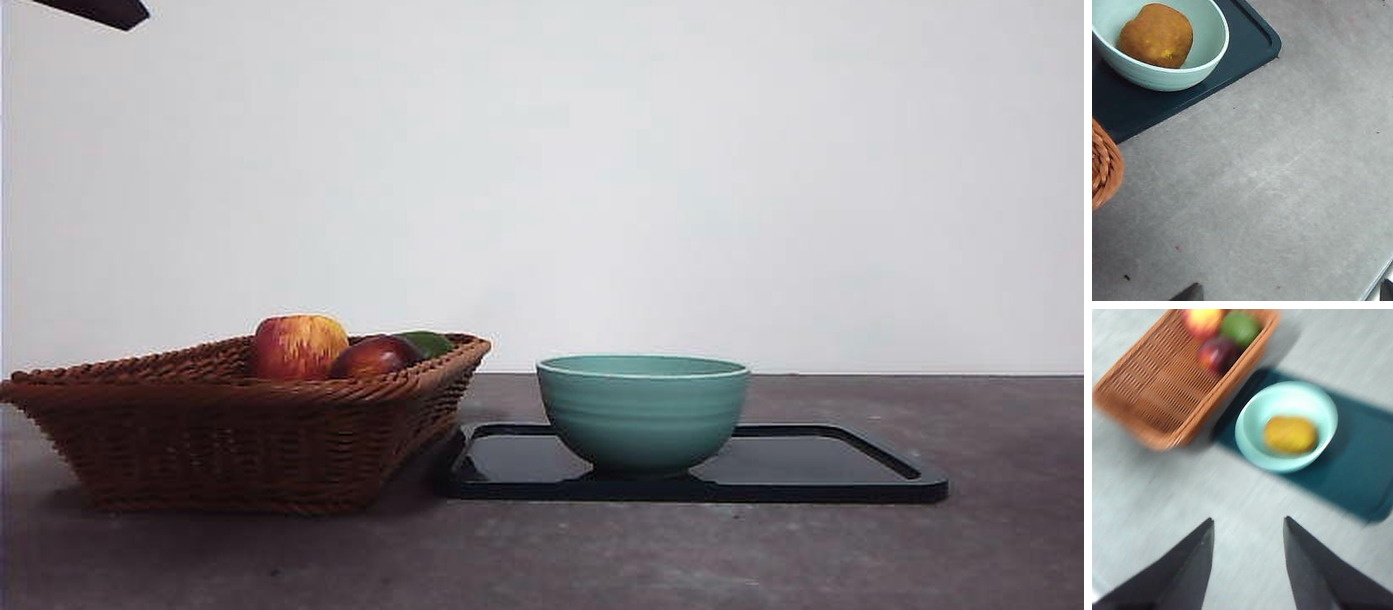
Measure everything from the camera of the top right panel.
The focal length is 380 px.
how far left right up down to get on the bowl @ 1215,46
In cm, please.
Left by 7.4 cm / up by 8.2 cm
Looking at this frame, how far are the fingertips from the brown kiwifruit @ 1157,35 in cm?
Approximately 29.7 cm
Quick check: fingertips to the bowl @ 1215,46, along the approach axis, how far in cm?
Approximately 28.5 cm
